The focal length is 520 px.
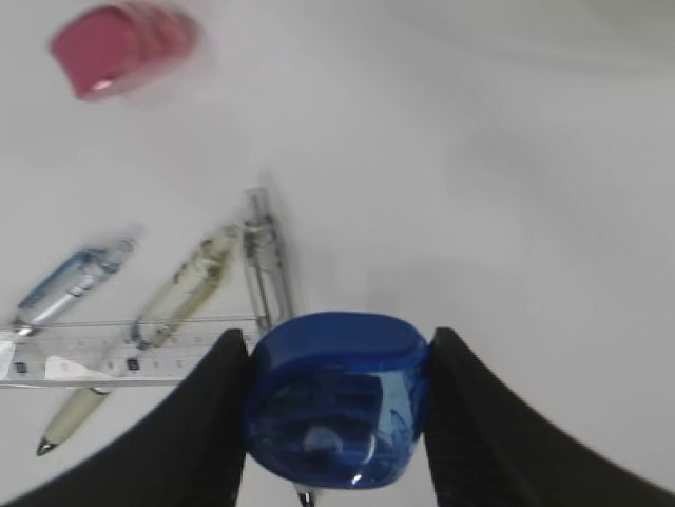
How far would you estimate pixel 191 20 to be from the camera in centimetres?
17.9

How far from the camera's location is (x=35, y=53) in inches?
7.44

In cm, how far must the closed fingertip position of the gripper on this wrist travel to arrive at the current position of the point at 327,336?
1.3

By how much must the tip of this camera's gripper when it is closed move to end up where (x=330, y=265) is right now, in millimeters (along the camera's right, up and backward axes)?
(-2, 12, -83)

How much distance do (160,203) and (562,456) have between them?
0.565 feet

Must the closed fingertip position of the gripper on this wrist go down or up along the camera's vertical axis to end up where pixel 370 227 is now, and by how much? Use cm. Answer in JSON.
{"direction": "up", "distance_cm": 2.7}

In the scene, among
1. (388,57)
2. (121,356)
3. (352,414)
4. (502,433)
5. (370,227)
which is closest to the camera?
(502,433)

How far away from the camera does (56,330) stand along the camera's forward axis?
0.22m

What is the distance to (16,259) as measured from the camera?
21.9 centimetres

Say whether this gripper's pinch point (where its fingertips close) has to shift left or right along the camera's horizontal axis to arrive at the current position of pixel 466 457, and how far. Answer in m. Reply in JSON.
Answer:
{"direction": "right", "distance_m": 0.021}

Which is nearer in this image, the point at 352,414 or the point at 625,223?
the point at 352,414

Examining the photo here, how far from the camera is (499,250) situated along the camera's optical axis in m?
0.20

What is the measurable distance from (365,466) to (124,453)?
0.176 feet

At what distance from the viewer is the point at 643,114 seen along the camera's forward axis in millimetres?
174

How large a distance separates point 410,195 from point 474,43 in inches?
2.19

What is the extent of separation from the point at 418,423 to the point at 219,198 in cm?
12.4

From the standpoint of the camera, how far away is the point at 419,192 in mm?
191

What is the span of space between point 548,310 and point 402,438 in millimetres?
116

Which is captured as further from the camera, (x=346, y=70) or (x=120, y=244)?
(x=120, y=244)

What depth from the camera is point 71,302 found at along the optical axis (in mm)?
215

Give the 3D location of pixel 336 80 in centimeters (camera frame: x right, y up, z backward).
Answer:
(-0.1, 5.3, -18.1)

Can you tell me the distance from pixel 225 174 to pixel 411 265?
0.261 feet

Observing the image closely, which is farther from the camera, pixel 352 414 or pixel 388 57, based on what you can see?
pixel 388 57

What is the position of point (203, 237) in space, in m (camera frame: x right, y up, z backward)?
(-0.054, -0.002, -0.206)

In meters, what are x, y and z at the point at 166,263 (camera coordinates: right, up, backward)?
(-0.071, -0.012, -0.211)

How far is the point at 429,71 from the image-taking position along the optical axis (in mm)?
177

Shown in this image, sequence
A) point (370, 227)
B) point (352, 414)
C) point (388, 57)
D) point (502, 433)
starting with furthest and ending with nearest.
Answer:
1. point (370, 227)
2. point (388, 57)
3. point (352, 414)
4. point (502, 433)
